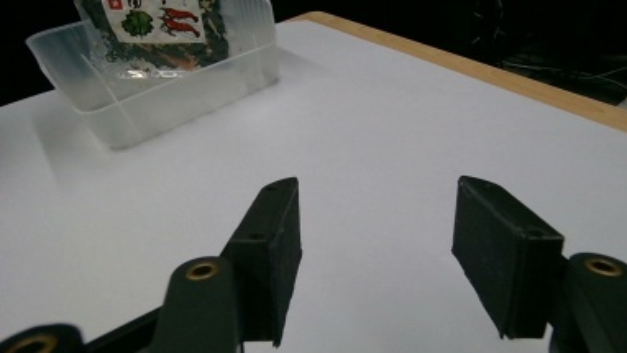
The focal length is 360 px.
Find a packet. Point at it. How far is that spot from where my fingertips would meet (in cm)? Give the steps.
Where the fingertips would meet: at (375, 199), depth ≈ 11.2 cm
Packet: at (160, 32), depth ≈ 39.2 cm
Forward = object depth − fingertip depth = 39.2 − 11.2 = 28.0 cm
Right of the fingertips ≈ -21.6 cm
Down from the fingertips ≈ -16.9 cm
Straight-line distance = √(forward² + right² + down²) = √(28.0² + (-21.6)² + (-16.9)²) = 39.2 cm
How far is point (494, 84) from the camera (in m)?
0.413
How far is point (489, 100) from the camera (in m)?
0.377
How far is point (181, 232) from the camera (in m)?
0.275
